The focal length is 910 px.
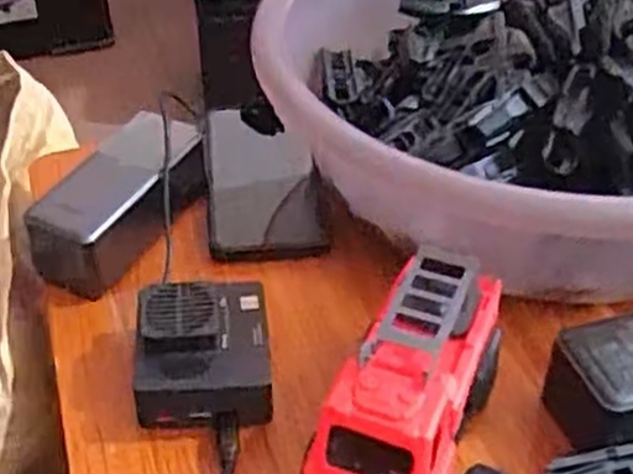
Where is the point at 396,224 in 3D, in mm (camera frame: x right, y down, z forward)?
(45, -7, 527)

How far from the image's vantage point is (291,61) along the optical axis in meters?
0.628

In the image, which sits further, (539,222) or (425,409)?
(539,222)

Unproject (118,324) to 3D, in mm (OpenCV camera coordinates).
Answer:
(-122, 54, 546)

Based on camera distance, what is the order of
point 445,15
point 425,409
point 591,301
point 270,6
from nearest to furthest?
1. point 425,409
2. point 591,301
3. point 270,6
4. point 445,15

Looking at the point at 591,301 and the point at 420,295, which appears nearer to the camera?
the point at 420,295

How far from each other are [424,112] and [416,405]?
25.6 centimetres

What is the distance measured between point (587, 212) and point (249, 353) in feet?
0.595

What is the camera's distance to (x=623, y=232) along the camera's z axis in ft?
1.472

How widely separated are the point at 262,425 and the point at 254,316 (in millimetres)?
59

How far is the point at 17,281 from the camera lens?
2.247 ft

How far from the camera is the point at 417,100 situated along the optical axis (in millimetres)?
610

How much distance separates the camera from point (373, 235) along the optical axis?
0.574m

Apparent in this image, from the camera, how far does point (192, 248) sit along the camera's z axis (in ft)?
2.045

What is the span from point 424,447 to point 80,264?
0.258 meters

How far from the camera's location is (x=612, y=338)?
1.513ft

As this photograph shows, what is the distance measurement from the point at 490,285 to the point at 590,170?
0.098 metres

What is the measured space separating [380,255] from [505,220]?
0.435 ft

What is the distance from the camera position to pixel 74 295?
554 millimetres

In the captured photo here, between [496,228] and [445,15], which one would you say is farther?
[445,15]

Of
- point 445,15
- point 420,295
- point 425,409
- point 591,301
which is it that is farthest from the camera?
point 445,15

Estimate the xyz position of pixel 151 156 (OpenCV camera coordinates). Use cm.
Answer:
(-10.6, -5.2, 57.2)

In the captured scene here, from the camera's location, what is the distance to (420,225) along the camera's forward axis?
1.681 ft
